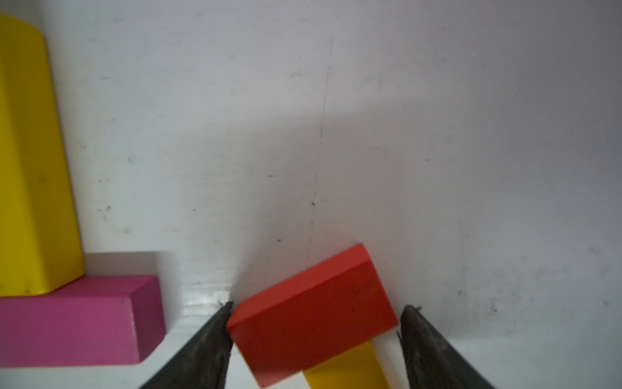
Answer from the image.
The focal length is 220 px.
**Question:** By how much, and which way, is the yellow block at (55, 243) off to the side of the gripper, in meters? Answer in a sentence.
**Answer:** In the left-right direction, the yellow block at (55, 243) is displaced from the claw by 0.103 m left.

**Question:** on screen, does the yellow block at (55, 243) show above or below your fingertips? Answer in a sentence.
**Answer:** In the image, the yellow block at (55, 243) is above the fingertips.

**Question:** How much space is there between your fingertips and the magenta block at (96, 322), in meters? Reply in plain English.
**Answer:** Distance from the fingertips to the magenta block at (96, 322): 0.088 m.

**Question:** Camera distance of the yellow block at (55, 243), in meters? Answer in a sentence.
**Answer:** Relative to the camera, the yellow block at (55, 243) sits at a depth of 0.083 m.

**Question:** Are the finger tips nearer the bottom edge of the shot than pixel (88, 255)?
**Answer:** Yes.

